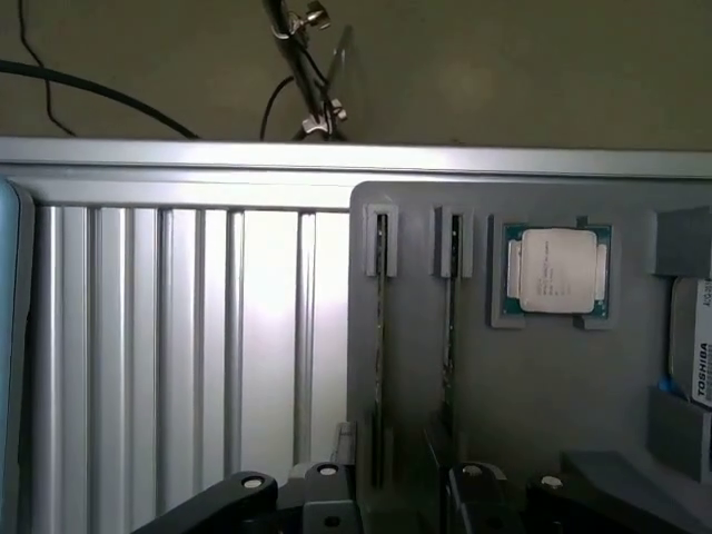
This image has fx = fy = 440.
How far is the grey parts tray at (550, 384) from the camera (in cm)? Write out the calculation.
Physical span ≈ 16.9 cm
Opposite edges: (348, 346), (666, 350)
Apparent span = √((666 - 348)² + (350 - 346)²) = 318 px
Distance from the camera = focal length × physical span / apparent span = 440 × 16.9 / 318 = 23.4 cm
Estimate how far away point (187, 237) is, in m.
0.24
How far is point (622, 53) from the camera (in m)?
1.06
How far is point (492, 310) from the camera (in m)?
0.22
